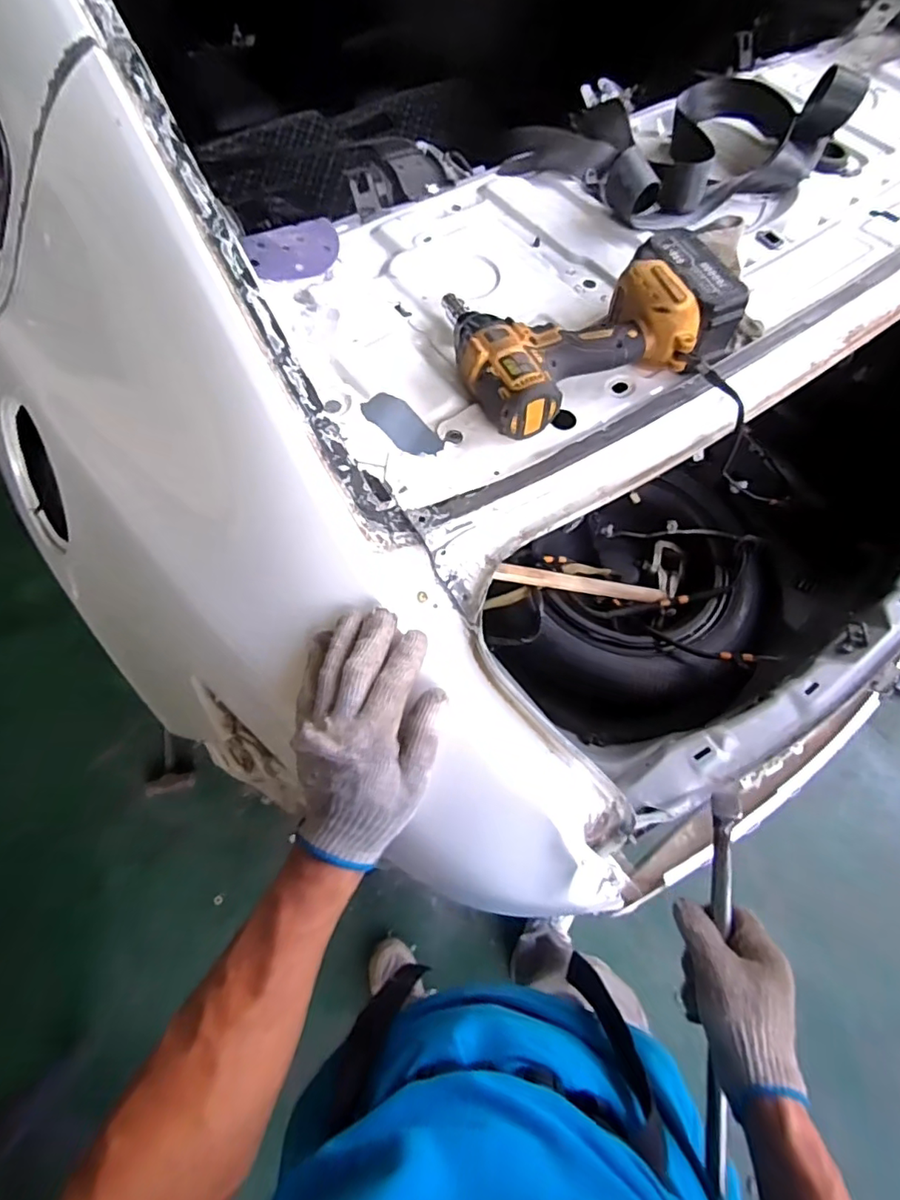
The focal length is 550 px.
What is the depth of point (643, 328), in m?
0.47
